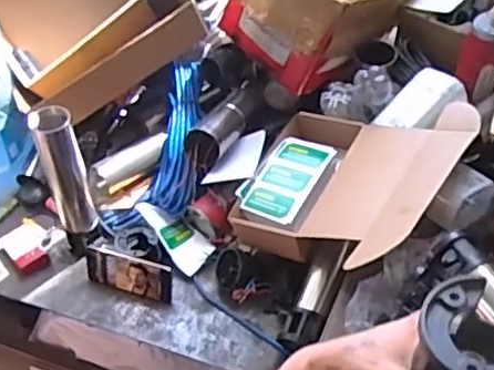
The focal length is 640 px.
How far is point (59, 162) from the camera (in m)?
1.054
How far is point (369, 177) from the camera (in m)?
0.987
